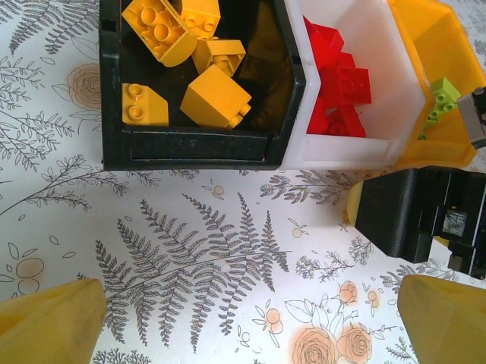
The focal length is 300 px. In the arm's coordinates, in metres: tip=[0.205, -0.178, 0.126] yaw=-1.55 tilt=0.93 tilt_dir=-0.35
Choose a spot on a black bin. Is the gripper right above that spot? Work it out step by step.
Black bin: at (270, 71)
Going straight down, the gripper lands at: (174, 298)
Gap right in the picture ≈ 0.044 m
Gap up in the picture ≈ 0.150 m
Picture right, in the arm's axes = (cos(yaw), sin(yaw)) = (cos(-1.55), sin(-1.55)) = (0.021, -1.000)
Picture up, in the arm's axes = (-sin(yaw), cos(yaw)) = (1.000, 0.021)
Move = gap right × picture right + gap up × picture up = 0.044 × (0.021, -1.000) + 0.150 × (1.000, 0.021) = (0.151, -0.041) m
Target = tip + move = (0.205, -0.178) + (0.151, -0.041) = (0.356, -0.219) m
Distance to move = √(0.151² + (-0.041)²) = 0.156 m
Lined up (within 0.02 m)? 0.156 ≥ 0.02, so no
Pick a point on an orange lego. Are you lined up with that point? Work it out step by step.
Orange lego: at (156, 22)
Going straight down, the gripper lands at: (174, 298)
Gap right in the picture ≈ -0.036 m
Gap up in the picture ≈ 0.192 m
Picture right, in the arm's axes = (cos(yaw), sin(yaw)) = (cos(-1.55), sin(-1.55)) = (0.021, -1.000)
Picture up, in the arm's axes = (-sin(yaw), cos(yaw)) = (1.000, 0.021)
Move = gap right × picture right + gap up × picture up = -0.036 × (0.021, -1.000) + 0.192 × (1.000, 0.021) = (0.191, 0.040) m
Target = tip + move = (0.205, -0.178) + (0.191, 0.040) = (0.396, -0.138) m
Distance to move = √(0.191² + 0.040²) = 0.195 m
Lined up (within 0.02 m)? 0.195 ≥ 0.02, so no
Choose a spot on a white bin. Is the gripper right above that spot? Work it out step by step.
White bin: at (365, 22)
Going straight down, the gripper lands at: (174, 298)
Gap right in the picture ≈ 0.151 m
Gap up in the picture ≈ 0.248 m
Picture right, in the arm's axes = (cos(yaw), sin(yaw)) = (cos(-1.55), sin(-1.55)) = (0.021, -1.000)
Picture up, in the arm's axes = (-sin(yaw), cos(yaw)) = (1.000, 0.021)
Move = gap right × picture right + gap up × picture up = 0.151 × (0.021, -1.000) + 0.248 × (1.000, 0.021) = (0.251, -0.146) m
Target = tip + move = (0.205, -0.178) + (0.251, -0.146) = (0.456, -0.324) m
Distance to move = √(0.251² + (-0.146)²) = 0.290 m
Lined up (within 0.02 m)? 0.290 ≥ 0.02, so no
